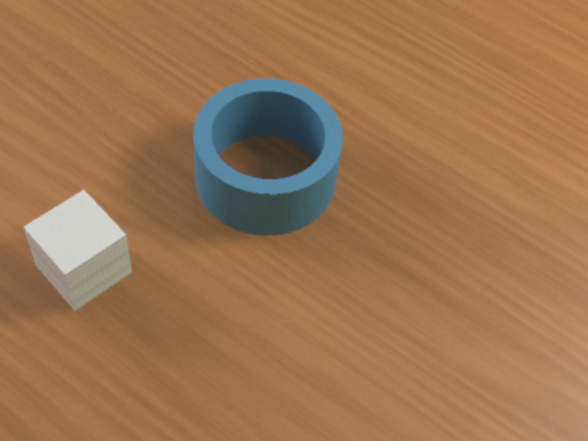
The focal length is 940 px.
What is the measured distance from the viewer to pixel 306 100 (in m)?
0.64

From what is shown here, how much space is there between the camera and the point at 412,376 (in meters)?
0.58

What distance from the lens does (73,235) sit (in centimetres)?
57.1

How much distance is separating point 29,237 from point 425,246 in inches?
10.21

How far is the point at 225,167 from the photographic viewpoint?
60.3cm

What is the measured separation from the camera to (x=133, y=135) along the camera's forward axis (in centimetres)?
67.4

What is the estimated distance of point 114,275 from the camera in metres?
0.60

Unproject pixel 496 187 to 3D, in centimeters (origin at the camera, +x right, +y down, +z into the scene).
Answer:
(14.5, -2.3, 66.7)

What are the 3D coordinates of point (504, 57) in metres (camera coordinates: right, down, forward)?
(0.167, -0.129, 0.741)

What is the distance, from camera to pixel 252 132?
0.68 m

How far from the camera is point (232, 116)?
25.58 inches

